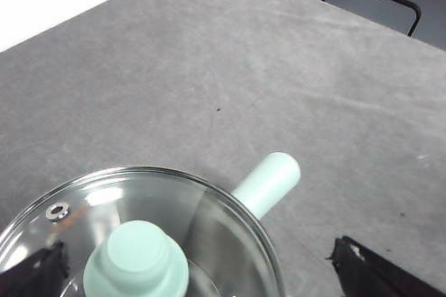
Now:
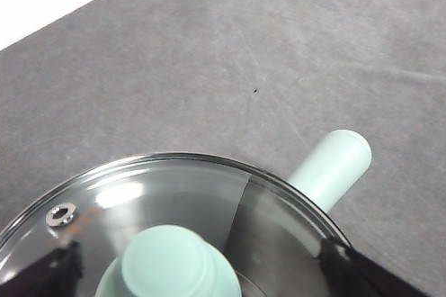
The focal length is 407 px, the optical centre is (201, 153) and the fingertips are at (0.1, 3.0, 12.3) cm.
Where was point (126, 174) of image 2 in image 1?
[108, 181]
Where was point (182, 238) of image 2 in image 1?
[148, 229]
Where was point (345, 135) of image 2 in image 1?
[281, 157]
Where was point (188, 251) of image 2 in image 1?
[151, 238]
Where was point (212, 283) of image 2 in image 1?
[168, 260]
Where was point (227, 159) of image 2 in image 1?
[187, 174]
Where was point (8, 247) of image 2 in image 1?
[17, 231]
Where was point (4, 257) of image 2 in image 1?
[14, 239]
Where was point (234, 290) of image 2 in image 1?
[183, 267]
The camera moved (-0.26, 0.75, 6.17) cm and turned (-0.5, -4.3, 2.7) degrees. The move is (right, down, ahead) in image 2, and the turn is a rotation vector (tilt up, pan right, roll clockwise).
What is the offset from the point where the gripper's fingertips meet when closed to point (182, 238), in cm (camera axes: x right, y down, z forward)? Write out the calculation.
Match in image 1: (148, 229)
Lens distortion: small, but the shift is too small to rely on once the turn is undone
Estimated depth ~ 12.7 cm
Right of the camera = (x - centre x) * depth / focal length = (182 - 201) * 12.7 / 407 = -0.6 cm
Down from the camera = (y - centre y) * depth / focal length = (238 - 153) * 12.7 / 407 = 2.7 cm
Offset = (right, down, depth) - fingertips = (-0.6, 2.7, 12.7) - (0.1, 3.0, 12.3) = (-0.7, -0.3, 0.4) cm
Would closing now pinch that exact spot? yes
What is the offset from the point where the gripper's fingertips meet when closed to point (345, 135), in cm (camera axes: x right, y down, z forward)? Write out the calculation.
Match in image 1: (281, 157)
Lens distortion: small
Without the rotation = (281, 157) rotated by (0.5, 4.3, -2.7) degrees = (313, 149)
Disparity in x = 313 - 345 = -32 px
Pixels from centre = 313 - 201 = 112 px
Depth = (focal length * move right - pixels from centre * move ahead) / disparity = (407 * (-0.26) - 112 * 6.17) / (-32) = (-105.82 - 691.04) / (-32) = -796.86 / (-32) = 24.9 cm
Right of the camera = (x - centre x) * depth / focal length = (345 - 201) * 24.9 / 407 = 8.8 cm
Down from the camera = (y - centre y) * depth / focal length = (135 - 153) * 24.9 / 407 = -1.1 cm
Offset = (right, down, depth) - fingertips = (8.8, -1.1, 24.9) - (0.1, 3.0, 12.3) = (8.7, -4.1, 12.6) cm
Would closing now pinch that exact spot? no
